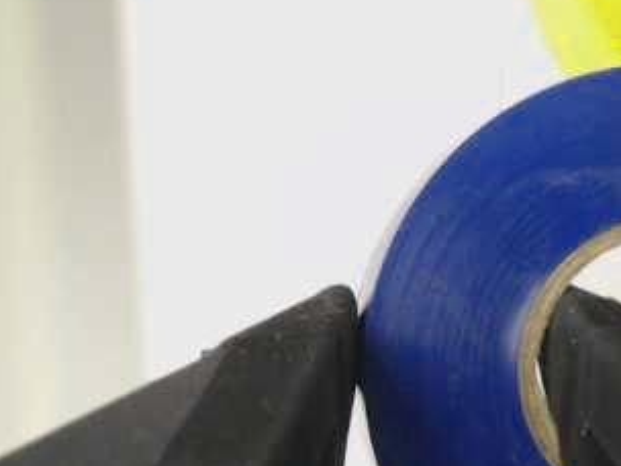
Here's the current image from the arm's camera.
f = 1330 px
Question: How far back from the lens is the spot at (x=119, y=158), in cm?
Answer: 23.0 cm

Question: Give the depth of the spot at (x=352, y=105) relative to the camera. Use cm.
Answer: 24.0 cm

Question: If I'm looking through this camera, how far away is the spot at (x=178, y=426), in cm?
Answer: 9.5 cm

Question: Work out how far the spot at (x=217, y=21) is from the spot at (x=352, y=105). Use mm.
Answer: 28 mm

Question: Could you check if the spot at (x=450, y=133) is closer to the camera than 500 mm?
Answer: yes

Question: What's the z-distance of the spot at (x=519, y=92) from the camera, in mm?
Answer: 247 mm

